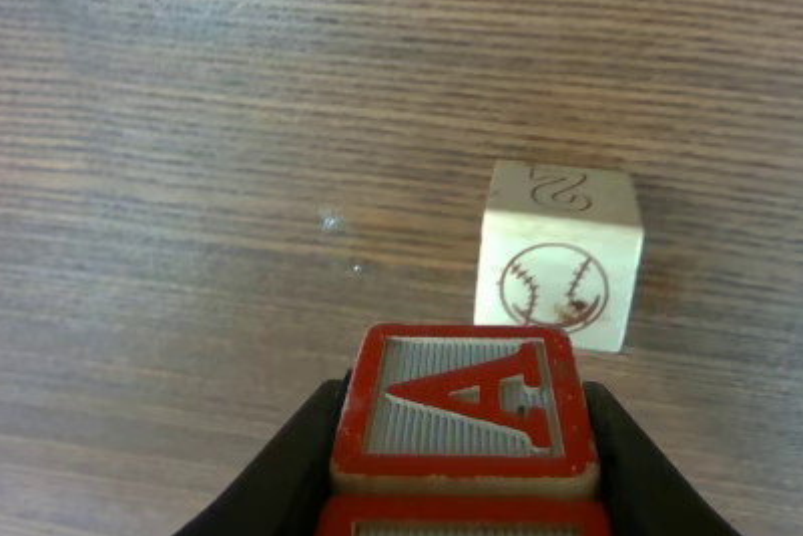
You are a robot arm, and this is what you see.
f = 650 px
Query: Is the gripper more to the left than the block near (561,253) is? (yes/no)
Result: Yes.
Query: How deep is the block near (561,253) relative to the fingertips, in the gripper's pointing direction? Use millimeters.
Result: Something like 33 mm.
